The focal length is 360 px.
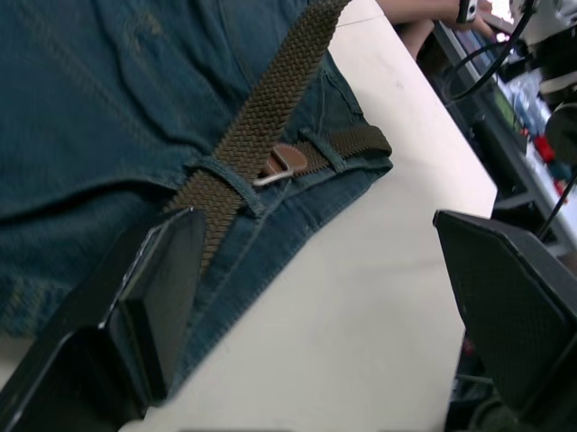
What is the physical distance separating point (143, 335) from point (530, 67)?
37.9 centimetres

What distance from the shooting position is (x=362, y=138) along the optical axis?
1.078 ft

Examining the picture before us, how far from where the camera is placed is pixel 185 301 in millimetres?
83

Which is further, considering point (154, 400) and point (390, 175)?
point (390, 175)

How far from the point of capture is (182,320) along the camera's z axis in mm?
80

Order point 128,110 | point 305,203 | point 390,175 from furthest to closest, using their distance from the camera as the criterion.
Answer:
1. point 390,175
2. point 305,203
3. point 128,110

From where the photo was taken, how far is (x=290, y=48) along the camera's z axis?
8.28 inches

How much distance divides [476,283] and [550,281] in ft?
0.065

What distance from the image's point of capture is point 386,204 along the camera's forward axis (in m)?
0.355

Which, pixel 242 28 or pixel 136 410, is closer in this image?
pixel 136 410

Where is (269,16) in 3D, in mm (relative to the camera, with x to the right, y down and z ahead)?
(-19, -184, 327)

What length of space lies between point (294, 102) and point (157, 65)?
9.5cm

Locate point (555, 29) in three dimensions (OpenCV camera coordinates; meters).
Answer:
(0.216, -0.150, 0.284)

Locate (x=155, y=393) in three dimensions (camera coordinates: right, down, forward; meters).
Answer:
(-0.026, 0.035, 0.068)

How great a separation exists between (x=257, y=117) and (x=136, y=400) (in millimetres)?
176

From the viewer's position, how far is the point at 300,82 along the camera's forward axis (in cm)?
21.2

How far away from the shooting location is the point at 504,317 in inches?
2.75

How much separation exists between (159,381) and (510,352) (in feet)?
0.224

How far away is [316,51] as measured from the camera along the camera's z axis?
0.209 metres

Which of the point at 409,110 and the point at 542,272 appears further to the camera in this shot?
the point at 409,110

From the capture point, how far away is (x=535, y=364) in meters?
0.062

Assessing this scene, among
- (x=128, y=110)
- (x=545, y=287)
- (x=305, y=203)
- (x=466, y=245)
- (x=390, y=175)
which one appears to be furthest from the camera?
(x=390, y=175)

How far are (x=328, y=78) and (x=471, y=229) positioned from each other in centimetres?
30.8
